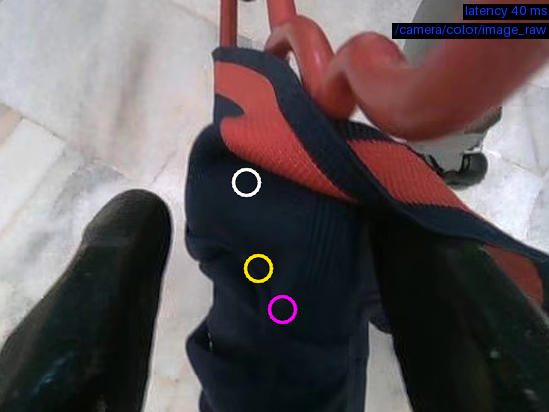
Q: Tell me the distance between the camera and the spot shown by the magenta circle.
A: 0.097 meters
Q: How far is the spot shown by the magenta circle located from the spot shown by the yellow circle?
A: 0.009 meters
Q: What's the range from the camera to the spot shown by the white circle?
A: 0.092 meters
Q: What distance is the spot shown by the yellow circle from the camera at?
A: 0.098 meters
